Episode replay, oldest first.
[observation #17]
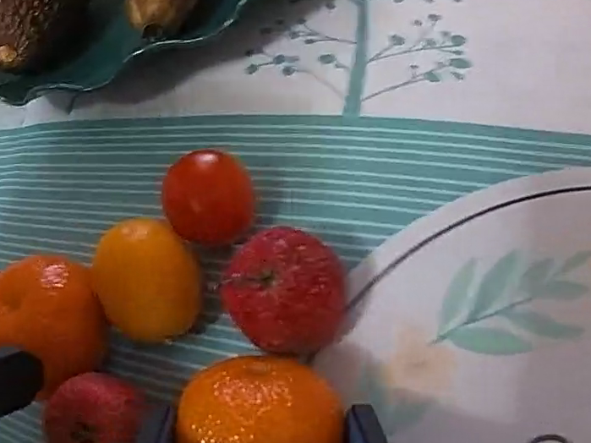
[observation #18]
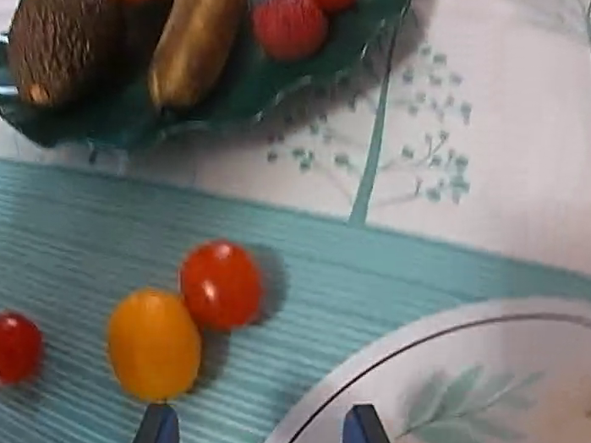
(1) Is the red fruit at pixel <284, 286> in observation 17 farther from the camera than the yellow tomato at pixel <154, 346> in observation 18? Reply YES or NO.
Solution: NO
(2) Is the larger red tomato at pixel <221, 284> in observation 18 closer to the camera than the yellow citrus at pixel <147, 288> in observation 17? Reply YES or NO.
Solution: NO
